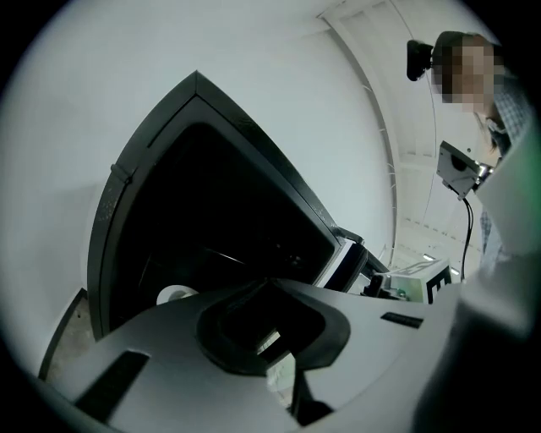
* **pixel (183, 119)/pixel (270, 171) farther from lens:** pixel (270, 171)
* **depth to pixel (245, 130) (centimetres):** 10.1
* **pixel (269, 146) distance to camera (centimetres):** 11.6
